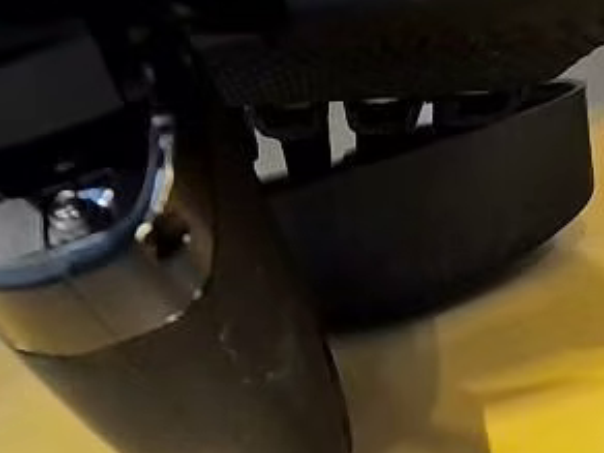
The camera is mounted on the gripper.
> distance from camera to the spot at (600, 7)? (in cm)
6.4 cm.
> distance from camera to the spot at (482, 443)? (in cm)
10.1 cm.
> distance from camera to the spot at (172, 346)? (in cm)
6.1 cm.
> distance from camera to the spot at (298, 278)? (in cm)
7.5 cm.
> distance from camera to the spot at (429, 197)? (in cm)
14.4 cm.
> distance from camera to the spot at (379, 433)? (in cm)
10.9 cm.
